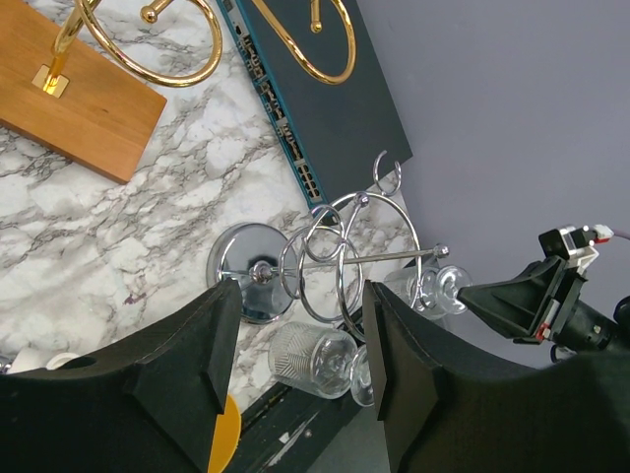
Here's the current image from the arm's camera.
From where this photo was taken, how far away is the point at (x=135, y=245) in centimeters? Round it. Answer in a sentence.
I'd say 45 centimetres.

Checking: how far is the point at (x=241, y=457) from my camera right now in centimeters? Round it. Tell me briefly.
Looks like 52 centimetres.

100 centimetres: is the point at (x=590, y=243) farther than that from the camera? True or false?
False.

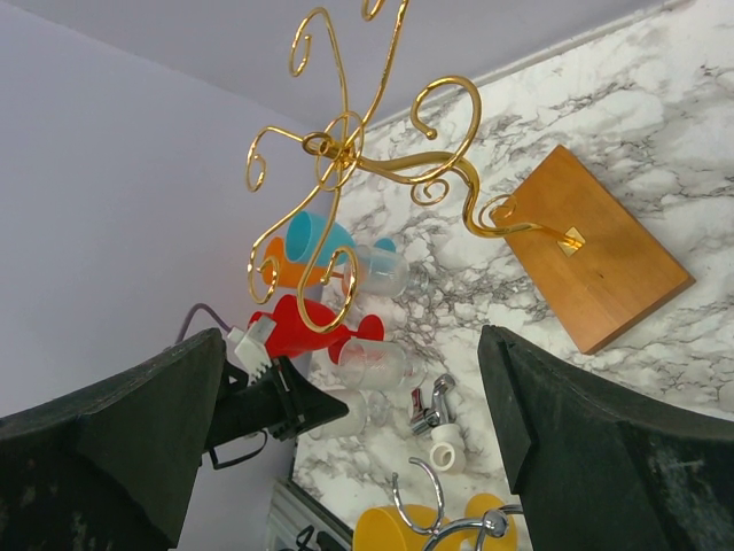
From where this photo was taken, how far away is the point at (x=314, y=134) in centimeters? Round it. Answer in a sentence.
I'd say 30 centimetres.

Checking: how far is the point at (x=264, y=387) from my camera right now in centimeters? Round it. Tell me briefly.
Looks like 56 centimetres.

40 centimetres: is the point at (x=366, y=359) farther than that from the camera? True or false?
True.

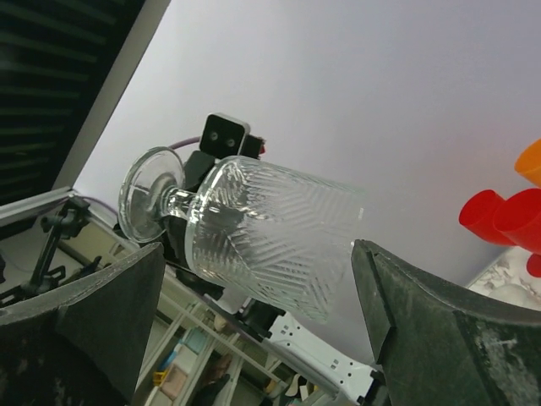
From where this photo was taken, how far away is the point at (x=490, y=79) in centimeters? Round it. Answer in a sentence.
I'd say 67 centimetres.

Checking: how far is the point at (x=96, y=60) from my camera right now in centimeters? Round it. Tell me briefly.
Looks like 234 centimetres.

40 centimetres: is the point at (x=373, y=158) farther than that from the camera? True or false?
True.

